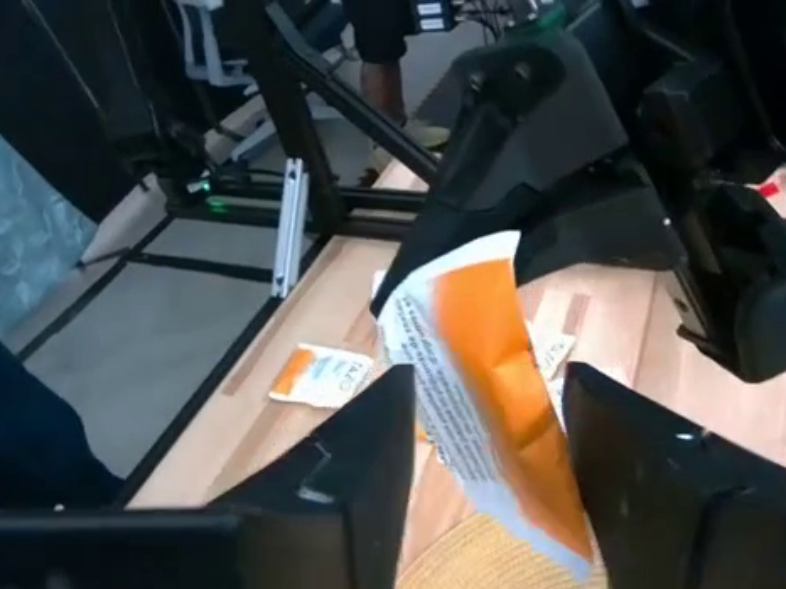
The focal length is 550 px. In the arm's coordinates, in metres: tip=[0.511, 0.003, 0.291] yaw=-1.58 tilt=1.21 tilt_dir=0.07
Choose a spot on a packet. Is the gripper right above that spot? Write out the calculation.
Packet: pixel (452, 323)
Going straight down, the gripper lands at: (500, 391)
Offset right in the picture: about -0.007 m
Offset up in the picture: about 0.005 m
Picture right, in the arm's axes = (cos(yaw), sin(yaw)) = (cos(-1.58), sin(-1.58)) = (-0.009, -1.000)
Picture up, in the arm's axes = (-sin(yaw), cos(yaw)) = (1.000, -0.009)
Move = offset right * picture right + offset up * picture up = -0.007 * (-0.009, -1.000) + 0.005 * (1.000, -0.009) = (0.005, 0.007) m
New position = tip + move = (0.511, 0.003) + (0.005, 0.007) = (0.516, 0.010) m
Distance to move = sqrt(0.005^2 + 0.007^2) = 0.009 m
Lined up (within 0.02 m)? 0.009 < 0.02, so yes
